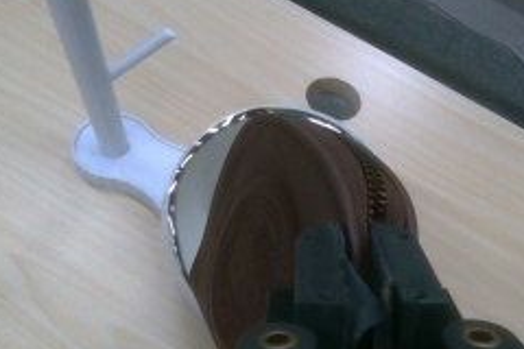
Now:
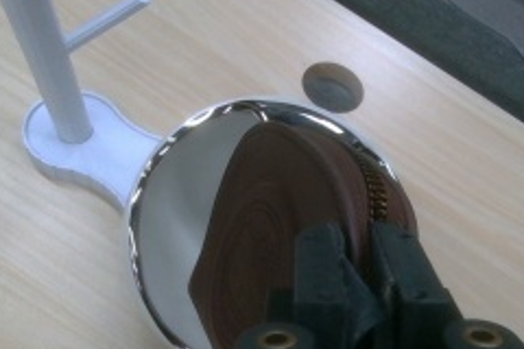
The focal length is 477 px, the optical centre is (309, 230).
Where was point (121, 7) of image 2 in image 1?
[151, 42]
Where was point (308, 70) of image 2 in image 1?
[311, 85]
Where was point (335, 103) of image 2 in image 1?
[334, 111]
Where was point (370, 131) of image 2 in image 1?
[368, 135]
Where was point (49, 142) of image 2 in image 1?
[94, 157]
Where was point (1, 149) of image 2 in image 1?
[54, 165]
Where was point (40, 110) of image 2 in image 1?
[86, 130]
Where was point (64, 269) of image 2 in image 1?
[111, 261]
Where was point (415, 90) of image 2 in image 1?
[408, 97]
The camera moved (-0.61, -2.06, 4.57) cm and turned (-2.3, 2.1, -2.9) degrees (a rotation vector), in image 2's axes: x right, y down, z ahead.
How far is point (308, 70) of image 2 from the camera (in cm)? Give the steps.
In image 1: (311, 85)
Lens distortion: small
Corrected for the turn = (311, 85) rotated by (2.3, -2.1, 2.9) degrees = (301, 64)
Parallax in x = 301 − 308 = -7 px, too small to triangulate
Estimated depth ≈ 37.4 cm
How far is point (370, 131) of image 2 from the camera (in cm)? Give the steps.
In image 1: (368, 135)
Lens distortion: small
Corrected for the turn = (368, 135) rotated by (2.3, -2.1, 2.9) degrees = (356, 118)
Parallax in x = 356 − 370 = -14 px
Pixels from centre = 356 − 309 = 47 px
Depth = (focal length × move right − pixels from centre × move ahead) ÷ parallax = (477 × (-0.61) − 47 × 4.57) ÷ (-14) = (-290.97 − 214.79) ÷ (-14) = -505.76 ÷ (-14) = 36.1 cm
